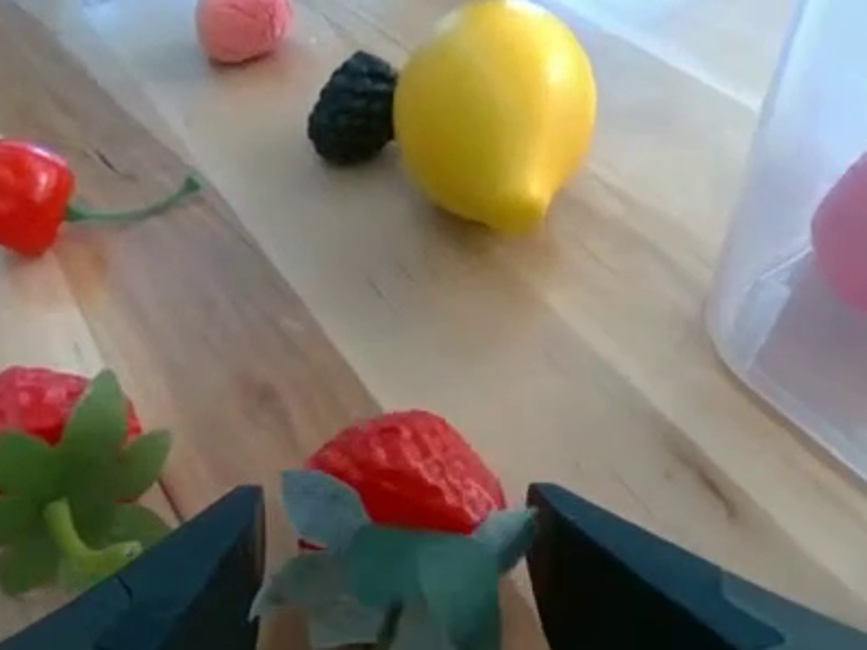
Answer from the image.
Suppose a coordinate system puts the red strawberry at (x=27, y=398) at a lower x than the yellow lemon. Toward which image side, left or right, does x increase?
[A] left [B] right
B
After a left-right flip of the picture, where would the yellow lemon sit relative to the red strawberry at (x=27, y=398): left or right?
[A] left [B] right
A
